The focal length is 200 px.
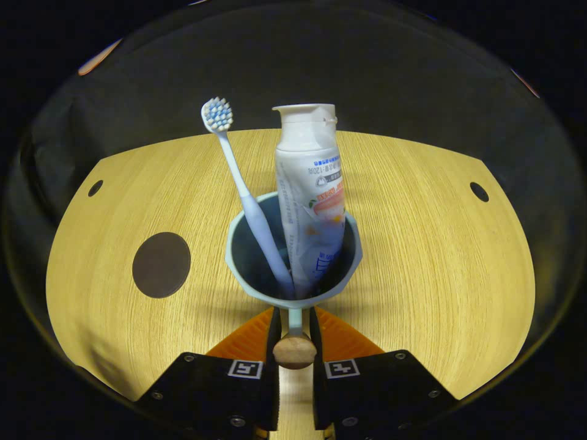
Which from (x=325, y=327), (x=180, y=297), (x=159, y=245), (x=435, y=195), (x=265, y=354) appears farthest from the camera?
(x=435, y=195)

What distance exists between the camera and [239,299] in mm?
186

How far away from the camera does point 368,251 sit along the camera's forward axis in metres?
0.218

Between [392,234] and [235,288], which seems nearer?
[235,288]

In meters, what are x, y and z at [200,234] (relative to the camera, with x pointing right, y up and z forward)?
(-0.117, -0.021, 0.228)

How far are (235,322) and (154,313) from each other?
110 mm

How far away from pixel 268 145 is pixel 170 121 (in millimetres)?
234

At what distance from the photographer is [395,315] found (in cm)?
17.3

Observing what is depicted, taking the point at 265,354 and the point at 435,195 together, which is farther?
the point at 435,195

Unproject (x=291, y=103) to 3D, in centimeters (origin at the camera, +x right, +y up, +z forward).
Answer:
(-0.3, 23.1, 28.5)

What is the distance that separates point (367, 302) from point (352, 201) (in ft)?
0.487

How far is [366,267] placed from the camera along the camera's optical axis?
0.207 meters

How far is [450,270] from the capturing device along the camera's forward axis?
19.7 cm

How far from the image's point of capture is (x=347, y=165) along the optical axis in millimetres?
299

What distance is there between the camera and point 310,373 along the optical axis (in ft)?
0.449

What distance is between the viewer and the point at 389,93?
226 mm

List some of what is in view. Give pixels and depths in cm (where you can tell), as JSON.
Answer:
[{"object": "dark round coaster", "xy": [161, 264], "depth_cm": 20.2}, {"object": "toothpaste", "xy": [310, 201]}, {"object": "toothbrush", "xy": [241, 189]}, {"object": "cup", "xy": [293, 287]}]

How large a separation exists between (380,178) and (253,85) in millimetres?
271
